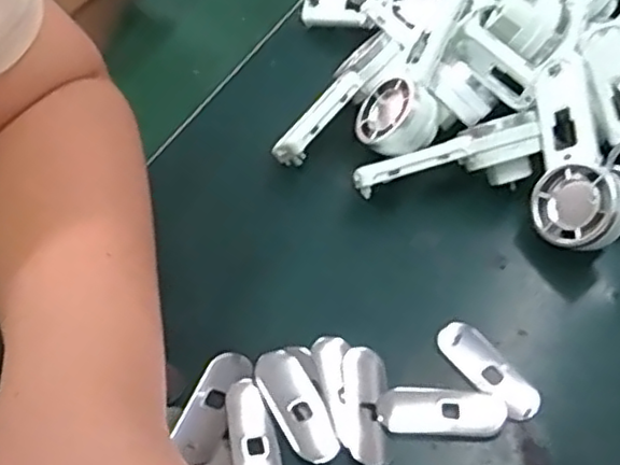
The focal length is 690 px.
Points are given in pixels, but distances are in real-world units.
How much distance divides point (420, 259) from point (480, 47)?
0.394 ft

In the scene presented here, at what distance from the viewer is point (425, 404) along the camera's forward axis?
0.280 meters

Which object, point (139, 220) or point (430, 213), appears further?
point (430, 213)

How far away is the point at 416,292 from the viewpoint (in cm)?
31.9

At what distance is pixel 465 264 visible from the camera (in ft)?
1.083

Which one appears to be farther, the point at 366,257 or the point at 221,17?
the point at 221,17

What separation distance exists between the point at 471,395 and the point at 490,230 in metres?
0.094

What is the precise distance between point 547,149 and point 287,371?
16.4 centimetres

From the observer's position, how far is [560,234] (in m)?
0.319

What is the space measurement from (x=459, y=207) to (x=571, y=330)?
0.084 meters

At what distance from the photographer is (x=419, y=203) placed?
0.355m

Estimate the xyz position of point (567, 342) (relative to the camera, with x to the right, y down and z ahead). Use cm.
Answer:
(11.3, 4.8, 30.3)

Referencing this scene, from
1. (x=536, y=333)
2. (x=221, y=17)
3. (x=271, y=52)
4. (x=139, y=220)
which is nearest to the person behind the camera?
(x=139, y=220)

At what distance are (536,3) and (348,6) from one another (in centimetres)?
11.4

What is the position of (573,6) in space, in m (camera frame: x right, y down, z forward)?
(0.142, -0.122, 0.374)

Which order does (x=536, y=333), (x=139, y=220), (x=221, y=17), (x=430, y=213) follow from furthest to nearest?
(x=221, y=17) > (x=430, y=213) > (x=536, y=333) > (x=139, y=220)

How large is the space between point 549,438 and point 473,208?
0.408ft

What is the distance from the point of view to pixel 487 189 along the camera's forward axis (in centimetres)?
35.9

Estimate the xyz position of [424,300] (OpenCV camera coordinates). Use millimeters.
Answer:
(52, 31, 316)

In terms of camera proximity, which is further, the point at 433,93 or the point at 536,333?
the point at 433,93

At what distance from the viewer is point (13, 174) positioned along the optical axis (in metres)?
0.263

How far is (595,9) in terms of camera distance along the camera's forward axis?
386 millimetres

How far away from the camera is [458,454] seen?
0.271m
